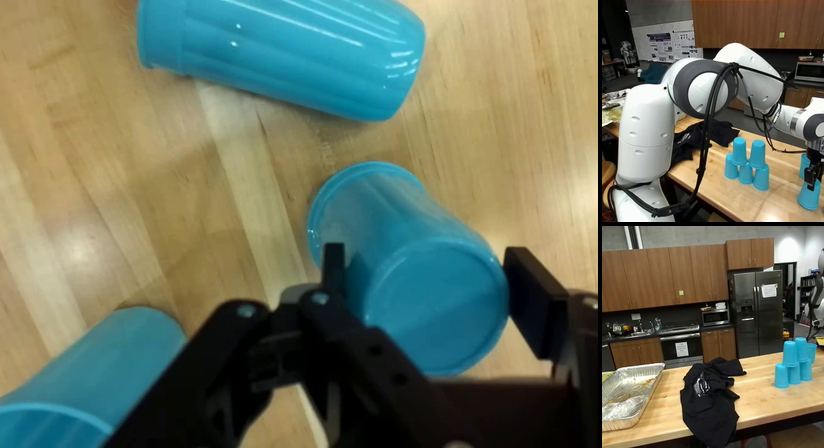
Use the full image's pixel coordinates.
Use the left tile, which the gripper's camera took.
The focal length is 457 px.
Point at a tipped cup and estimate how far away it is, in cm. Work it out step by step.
Position in the image: (284, 56)
Edge pixels: (141, 60), (421, 60)
Apparent size = 421 - 141 = 280 px
Physical size ≈ 12.6 cm
Distance = focal length · physical size / apparent size = 457 · 12.6 / 280 = 20.6 cm
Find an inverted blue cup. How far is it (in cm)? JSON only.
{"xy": [439, 310], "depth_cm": 14.7}
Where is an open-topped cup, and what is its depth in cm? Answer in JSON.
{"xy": [90, 367], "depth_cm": 17.8}
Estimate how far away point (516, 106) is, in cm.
27.7
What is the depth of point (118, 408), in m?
0.159
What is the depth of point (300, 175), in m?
0.268
